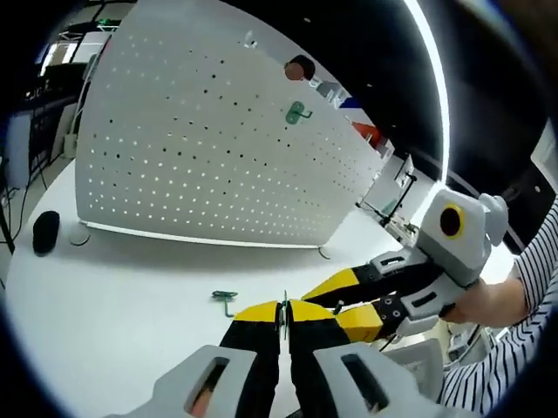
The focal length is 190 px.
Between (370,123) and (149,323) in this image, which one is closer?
(149,323)

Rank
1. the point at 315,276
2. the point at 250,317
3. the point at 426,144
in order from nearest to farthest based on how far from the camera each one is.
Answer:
the point at 250,317 → the point at 315,276 → the point at 426,144

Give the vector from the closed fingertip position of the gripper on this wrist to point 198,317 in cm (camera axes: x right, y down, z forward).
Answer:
(-12.4, 10.7, 10.8)

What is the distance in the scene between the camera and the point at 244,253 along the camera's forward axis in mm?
420

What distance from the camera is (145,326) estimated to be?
0.167 metres

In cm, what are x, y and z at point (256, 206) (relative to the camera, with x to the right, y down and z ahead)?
(-5.0, -1.7, 38.9)

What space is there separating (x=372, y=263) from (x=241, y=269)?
11.42 inches

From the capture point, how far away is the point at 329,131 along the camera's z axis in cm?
35.1

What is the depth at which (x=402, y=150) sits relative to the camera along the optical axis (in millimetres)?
3803

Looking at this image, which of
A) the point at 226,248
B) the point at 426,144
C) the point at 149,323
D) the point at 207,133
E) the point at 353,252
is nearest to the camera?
the point at 149,323

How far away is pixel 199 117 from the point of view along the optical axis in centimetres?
22.7

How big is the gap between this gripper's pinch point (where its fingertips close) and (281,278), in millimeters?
302

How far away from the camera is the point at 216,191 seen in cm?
32.1

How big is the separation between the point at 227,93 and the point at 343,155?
30.4cm

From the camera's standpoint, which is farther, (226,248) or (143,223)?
(226,248)

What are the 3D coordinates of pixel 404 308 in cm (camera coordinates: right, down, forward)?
(8.6, 6.5, 9.3)

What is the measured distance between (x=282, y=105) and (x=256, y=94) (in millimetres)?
52

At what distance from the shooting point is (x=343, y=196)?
518mm

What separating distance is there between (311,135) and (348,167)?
163mm

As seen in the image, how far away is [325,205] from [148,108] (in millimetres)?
467

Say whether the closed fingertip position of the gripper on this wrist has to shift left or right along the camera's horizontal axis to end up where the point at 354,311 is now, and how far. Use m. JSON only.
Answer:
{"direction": "right", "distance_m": 0.051}

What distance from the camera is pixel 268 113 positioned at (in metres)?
0.273

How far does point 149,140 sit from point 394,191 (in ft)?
16.342

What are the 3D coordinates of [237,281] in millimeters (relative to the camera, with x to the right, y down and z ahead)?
(-84, 131, 339)

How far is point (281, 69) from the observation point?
0.749 feet

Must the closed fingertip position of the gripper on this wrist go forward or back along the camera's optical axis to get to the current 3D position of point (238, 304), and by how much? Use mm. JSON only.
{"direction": "forward", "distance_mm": 170}

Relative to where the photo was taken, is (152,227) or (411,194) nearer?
(152,227)
